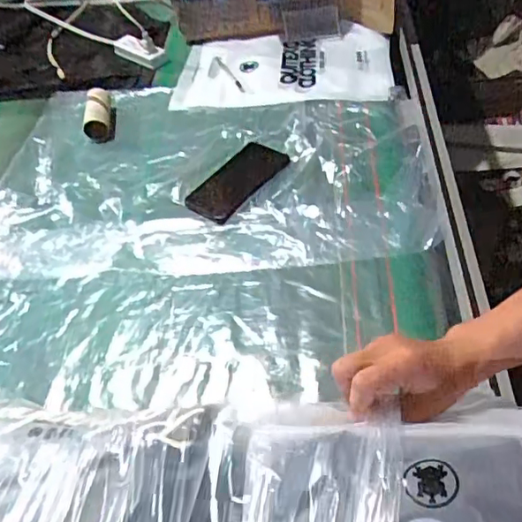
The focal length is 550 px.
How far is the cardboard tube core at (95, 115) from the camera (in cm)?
94.0
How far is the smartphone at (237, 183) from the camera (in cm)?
83.4
